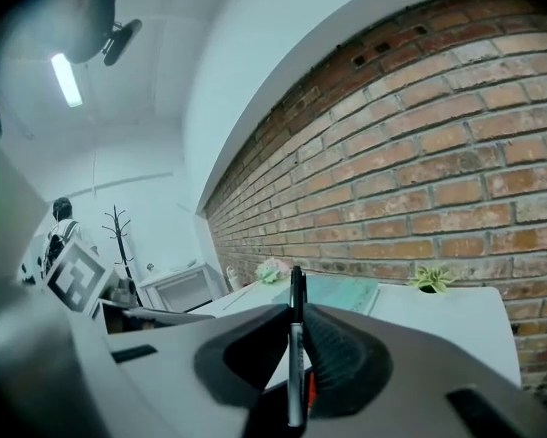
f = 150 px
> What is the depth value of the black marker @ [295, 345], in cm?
9.0 cm.
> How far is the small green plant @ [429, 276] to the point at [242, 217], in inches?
40.1 in.
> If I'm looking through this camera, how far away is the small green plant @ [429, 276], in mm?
183 mm.
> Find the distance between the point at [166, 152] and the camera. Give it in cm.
213.0 cm.
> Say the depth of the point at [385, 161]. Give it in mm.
295 mm.
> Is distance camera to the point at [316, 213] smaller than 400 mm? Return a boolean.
False
